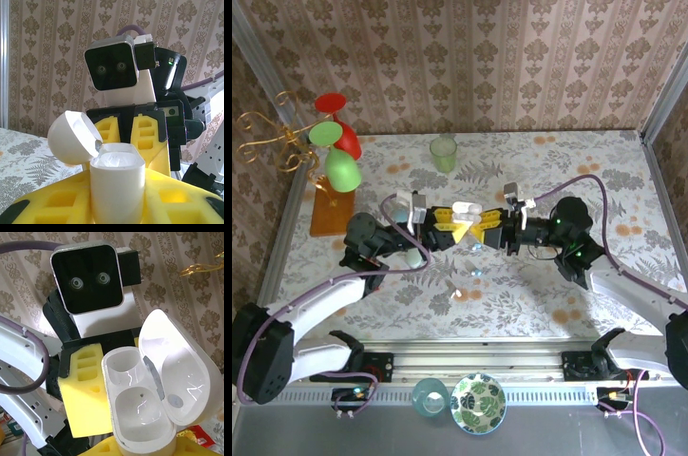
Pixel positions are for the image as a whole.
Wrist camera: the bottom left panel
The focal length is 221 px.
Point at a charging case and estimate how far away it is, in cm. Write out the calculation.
Pixel: (143, 418)
Edge pixels: (114, 434), (204, 351)
Span in pixels = sqrt((204 - 114)**2 + (434 - 351)**2) = 122 px
Actual span ~ 4.1 cm
Distance from the camera = focal length * actual span / span in pixels = 221 * 4.1 / 122 = 7.4 cm
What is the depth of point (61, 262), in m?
0.13
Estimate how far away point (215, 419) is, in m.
0.52
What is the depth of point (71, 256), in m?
0.13
